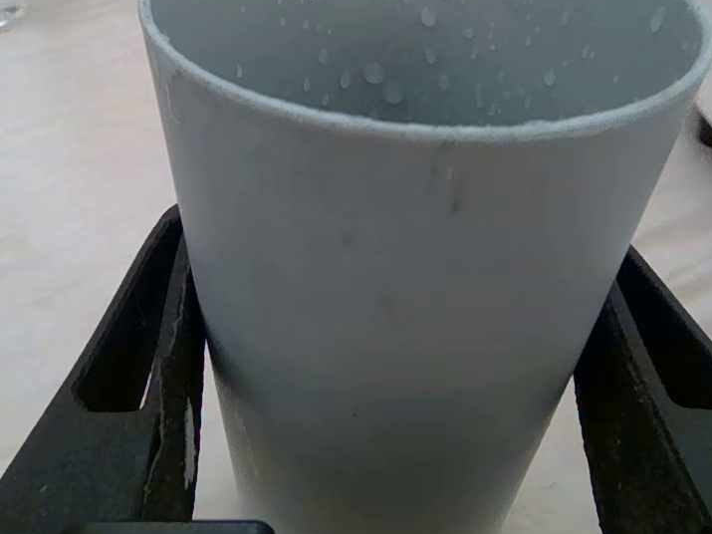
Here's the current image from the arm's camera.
depth separation pixel (499, 294) to pixel (26, 256): 13.7 cm
pixel (383, 295) depth value: 7.0 cm
pixel (421, 464) or pixel (359, 237) farther away: pixel (421, 464)
pixel (236, 375) camera distance: 9.5 cm
